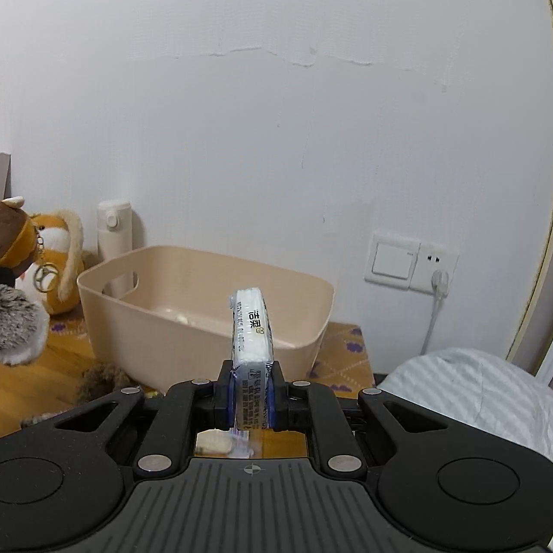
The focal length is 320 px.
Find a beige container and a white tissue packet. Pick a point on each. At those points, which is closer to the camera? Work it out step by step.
Beige container: at (139, 331), depth ≈ 31.8 cm
White tissue packet: at (252, 339), depth ≈ 12.6 cm
Compare the depths: 12.6 < 31.8
Closer: white tissue packet
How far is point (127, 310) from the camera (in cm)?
31.0
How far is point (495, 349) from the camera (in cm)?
56.3
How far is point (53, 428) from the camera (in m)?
0.062
